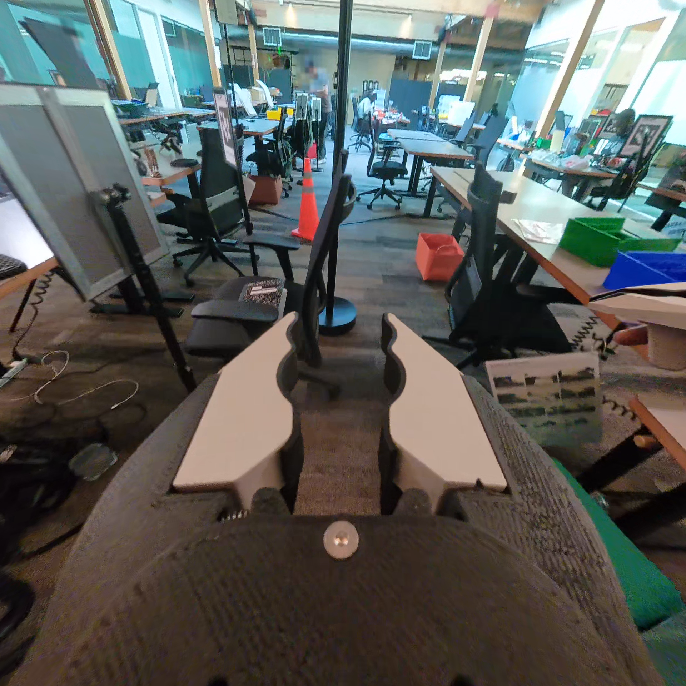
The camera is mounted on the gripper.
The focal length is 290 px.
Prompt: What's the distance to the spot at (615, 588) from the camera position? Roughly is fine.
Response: about 2 inches

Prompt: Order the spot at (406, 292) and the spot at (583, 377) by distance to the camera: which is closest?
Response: the spot at (583, 377)

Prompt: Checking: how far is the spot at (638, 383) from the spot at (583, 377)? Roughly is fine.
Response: about 54 inches

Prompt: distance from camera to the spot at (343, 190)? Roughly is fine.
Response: about 28 inches

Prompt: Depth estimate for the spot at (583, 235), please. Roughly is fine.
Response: about 40 inches

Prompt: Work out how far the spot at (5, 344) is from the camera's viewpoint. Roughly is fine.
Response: about 64 inches

